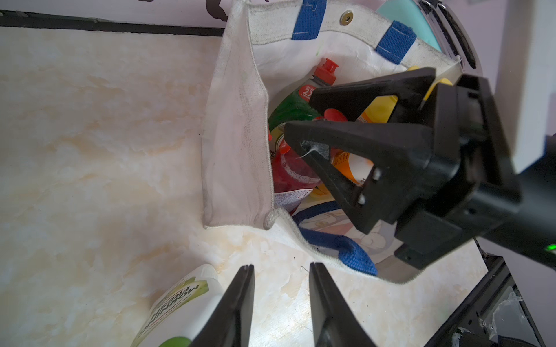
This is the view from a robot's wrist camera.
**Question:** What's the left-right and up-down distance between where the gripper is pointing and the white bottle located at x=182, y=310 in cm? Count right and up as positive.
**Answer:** [-8, -9]

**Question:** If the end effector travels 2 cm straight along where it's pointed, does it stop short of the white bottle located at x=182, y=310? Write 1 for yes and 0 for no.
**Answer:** 1

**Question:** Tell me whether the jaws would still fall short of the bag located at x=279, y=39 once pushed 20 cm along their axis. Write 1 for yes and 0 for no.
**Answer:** 0

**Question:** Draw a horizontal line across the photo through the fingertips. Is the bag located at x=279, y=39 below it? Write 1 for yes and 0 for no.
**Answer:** 0

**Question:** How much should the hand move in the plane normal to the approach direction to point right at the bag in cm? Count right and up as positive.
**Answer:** [0, 10]

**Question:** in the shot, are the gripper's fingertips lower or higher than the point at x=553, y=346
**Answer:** higher

